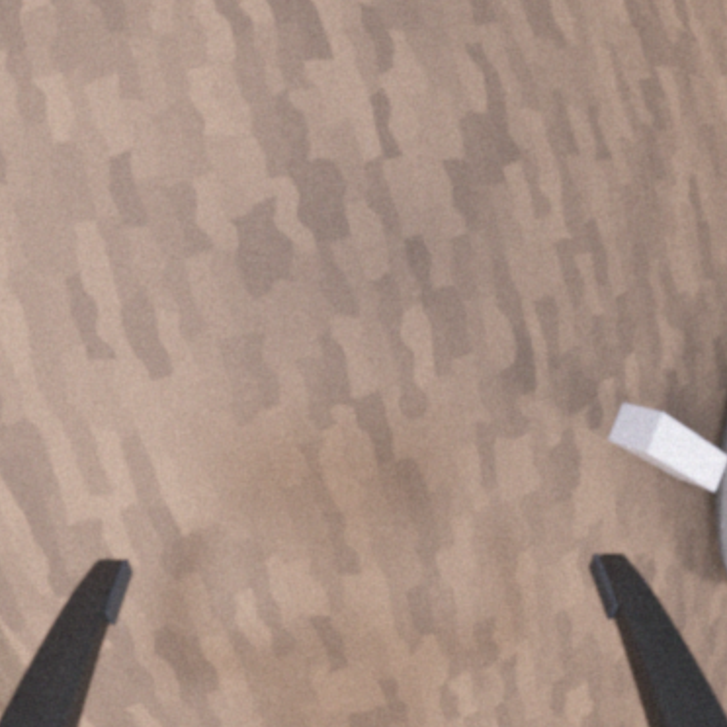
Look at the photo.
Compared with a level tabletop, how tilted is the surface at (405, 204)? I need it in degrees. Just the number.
0
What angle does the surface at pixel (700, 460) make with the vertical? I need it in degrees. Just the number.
90
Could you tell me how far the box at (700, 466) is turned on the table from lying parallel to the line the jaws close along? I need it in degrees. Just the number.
25
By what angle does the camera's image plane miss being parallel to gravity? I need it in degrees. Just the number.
70
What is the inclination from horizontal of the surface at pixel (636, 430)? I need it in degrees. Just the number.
90
